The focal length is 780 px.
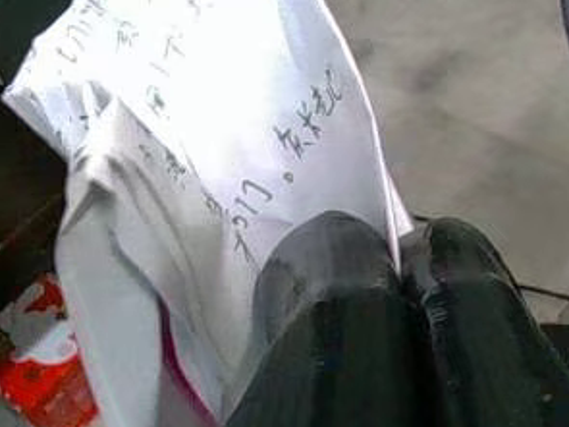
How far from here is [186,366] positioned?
0.390 feet

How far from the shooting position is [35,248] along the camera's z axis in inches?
19.58

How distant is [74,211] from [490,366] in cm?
7.0

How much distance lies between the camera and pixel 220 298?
12.4 cm

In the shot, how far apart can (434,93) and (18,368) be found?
0.626 metres

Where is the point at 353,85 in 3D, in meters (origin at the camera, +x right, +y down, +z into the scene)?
(0.011, -0.020, 0.121)

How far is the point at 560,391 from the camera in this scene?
6.4 cm

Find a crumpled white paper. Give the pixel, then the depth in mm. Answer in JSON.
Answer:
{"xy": [205, 174], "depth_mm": 125}

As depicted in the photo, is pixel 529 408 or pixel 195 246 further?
pixel 195 246

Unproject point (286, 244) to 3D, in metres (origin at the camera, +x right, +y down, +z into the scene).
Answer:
(0.000, 0.004, 0.105)

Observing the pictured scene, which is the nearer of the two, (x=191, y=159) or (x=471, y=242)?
(x=471, y=242)

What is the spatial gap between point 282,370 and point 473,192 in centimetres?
93.6

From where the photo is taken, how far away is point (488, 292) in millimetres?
75

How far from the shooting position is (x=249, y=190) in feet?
0.412

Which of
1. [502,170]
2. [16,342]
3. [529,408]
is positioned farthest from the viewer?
[502,170]

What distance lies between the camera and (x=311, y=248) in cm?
9.6

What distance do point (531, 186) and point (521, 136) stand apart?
3.13 inches

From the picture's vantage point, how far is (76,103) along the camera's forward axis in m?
0.121
